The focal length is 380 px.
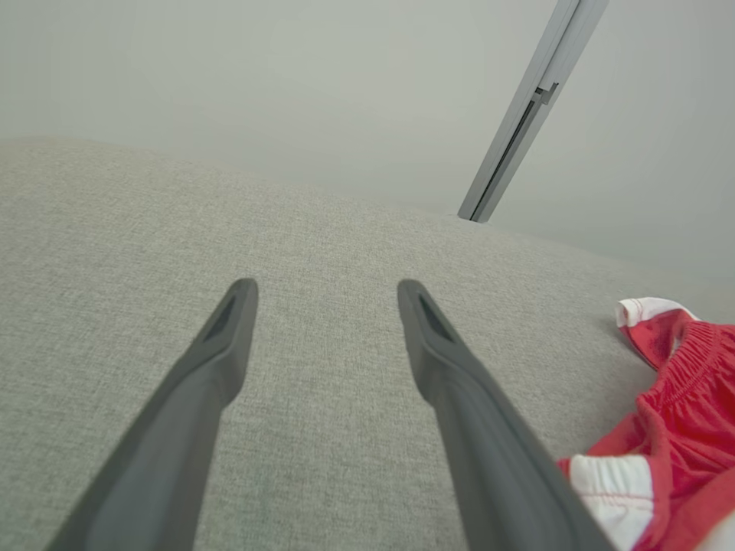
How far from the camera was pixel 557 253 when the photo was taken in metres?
0.406

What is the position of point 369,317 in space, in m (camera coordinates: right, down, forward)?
(0.001, 0.026, 0.238)

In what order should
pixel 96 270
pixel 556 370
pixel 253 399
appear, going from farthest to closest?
pixel 556 370, pixel 96 270, pixel 253 399

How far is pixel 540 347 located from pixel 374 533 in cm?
16.6

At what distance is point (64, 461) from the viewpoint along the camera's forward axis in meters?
0.134

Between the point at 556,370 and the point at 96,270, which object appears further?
the point at 556,370

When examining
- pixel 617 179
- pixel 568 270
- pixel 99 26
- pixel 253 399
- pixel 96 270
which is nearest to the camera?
pixel 253 399

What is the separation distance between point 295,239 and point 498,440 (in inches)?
9.51

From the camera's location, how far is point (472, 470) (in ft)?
0.209

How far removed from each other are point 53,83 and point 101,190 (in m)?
0.542

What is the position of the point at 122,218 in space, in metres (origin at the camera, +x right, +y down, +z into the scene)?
(-0.176, -0.041, 0.255)

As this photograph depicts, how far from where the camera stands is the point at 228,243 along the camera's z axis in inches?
10.30

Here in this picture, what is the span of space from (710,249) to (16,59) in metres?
1.363

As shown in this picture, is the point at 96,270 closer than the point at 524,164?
Yes

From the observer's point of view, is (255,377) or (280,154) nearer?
(255,377)

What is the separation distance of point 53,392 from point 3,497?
0.141 feet

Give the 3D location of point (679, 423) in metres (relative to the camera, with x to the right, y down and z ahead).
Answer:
(0.158, 0.075, 0.196)

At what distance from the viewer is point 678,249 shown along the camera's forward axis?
0.784 meters

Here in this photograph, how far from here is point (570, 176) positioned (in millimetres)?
703

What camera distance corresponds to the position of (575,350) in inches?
10.46

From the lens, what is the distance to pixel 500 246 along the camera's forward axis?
377mm

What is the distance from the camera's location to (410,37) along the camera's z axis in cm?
56.7

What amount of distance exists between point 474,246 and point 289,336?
218mm
